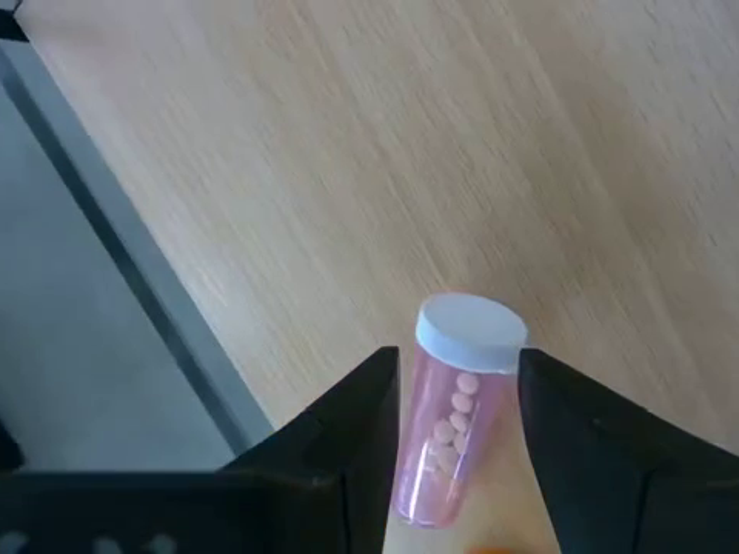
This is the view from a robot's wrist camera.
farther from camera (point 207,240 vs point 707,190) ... point 207,240
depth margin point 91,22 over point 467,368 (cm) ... 5.6
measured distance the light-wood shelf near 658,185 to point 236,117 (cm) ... 11.4
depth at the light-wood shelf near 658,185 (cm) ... 10.6
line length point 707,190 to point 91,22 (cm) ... 17.8
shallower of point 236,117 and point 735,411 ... point 735,411
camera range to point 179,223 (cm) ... 16.9
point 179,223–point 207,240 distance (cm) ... 1.2
